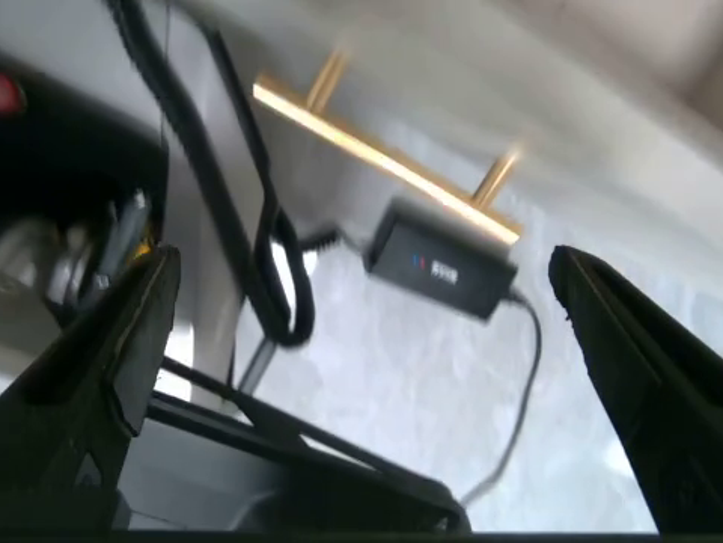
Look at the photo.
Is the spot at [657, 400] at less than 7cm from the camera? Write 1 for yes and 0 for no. 0
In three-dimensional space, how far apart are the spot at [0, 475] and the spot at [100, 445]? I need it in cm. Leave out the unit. 2.0
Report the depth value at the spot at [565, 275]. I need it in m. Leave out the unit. 0.125
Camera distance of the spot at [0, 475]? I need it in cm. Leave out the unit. 6.2
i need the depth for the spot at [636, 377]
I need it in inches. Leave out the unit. 3.7
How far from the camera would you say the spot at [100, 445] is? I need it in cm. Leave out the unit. 8.1
